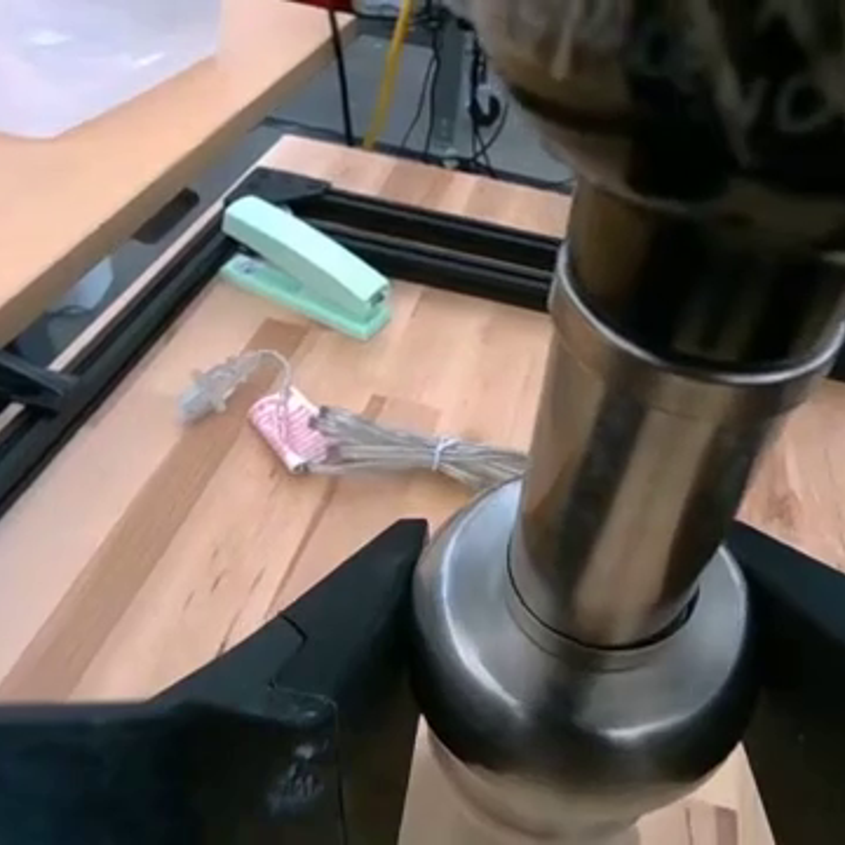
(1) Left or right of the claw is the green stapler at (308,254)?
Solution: left
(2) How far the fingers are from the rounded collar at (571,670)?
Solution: 31 mm
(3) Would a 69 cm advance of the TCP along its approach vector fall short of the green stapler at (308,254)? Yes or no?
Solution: no
